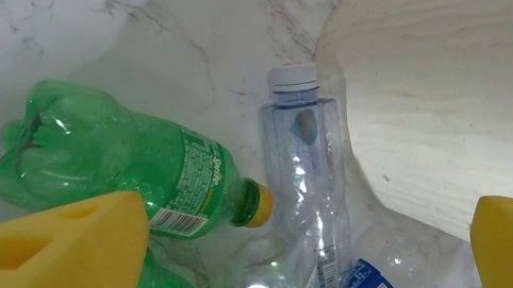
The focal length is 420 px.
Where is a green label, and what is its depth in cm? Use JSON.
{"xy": [184, 215], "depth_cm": 21.8}
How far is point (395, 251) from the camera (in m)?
0.43
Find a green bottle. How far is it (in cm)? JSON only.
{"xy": [78, 146], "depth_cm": 18.5}
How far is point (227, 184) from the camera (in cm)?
23.9
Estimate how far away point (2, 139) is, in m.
0.20
